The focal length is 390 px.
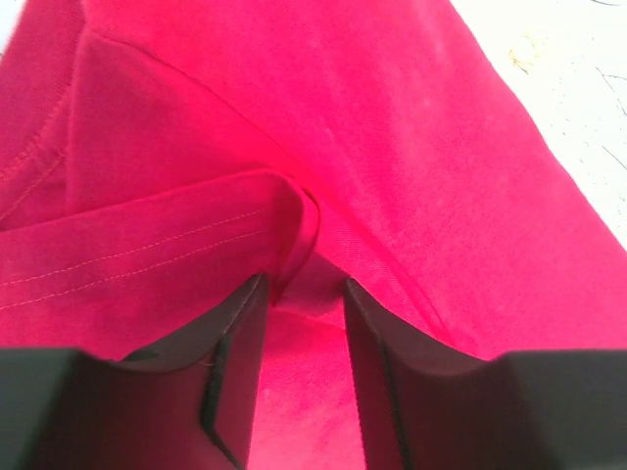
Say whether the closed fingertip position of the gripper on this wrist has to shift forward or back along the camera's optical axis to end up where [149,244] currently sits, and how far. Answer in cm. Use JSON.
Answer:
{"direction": "back", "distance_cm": 1.8}

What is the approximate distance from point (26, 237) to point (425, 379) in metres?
0.127

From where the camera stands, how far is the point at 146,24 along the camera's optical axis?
0.366ft

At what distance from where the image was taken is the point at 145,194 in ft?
0.417

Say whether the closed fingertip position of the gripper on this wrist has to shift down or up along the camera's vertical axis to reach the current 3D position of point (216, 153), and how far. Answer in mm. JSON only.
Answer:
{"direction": "up", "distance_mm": 47}

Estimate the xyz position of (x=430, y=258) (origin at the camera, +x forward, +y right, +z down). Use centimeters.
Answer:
(17.8, 5.8, 0.9)

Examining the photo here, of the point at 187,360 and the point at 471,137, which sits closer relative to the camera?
the point at 187,360

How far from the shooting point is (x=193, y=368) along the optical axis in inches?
2.39

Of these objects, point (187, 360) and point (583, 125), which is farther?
point (583, 125)

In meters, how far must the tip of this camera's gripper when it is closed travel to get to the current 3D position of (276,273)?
0.011

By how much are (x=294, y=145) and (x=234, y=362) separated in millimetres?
81

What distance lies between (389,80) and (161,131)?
0.083 meters

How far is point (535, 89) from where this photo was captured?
168 mm

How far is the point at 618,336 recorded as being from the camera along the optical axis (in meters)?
0.255

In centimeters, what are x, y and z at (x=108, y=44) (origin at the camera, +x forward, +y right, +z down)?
(10.9, -5.6, -5.5)

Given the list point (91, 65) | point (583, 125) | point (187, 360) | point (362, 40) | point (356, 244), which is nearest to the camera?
point (187, 360)

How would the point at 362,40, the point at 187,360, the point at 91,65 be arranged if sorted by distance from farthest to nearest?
the point at 362,40
the point at 91,65
the point at 187,360

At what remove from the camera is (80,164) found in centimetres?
11.7

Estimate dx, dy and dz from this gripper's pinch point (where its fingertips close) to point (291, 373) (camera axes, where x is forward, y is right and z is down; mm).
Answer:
(24, -5, 43)

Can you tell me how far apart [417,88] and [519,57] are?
0.052 m

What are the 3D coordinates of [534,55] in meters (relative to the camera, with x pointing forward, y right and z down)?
(0.162, 0.098, -0.078)

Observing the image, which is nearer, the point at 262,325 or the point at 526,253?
the point at 262,325

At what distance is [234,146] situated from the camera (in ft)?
0.431

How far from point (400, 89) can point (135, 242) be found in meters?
0.111

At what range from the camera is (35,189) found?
0.389 feet

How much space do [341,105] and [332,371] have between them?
11.9 centimetres

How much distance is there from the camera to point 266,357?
0.164 m
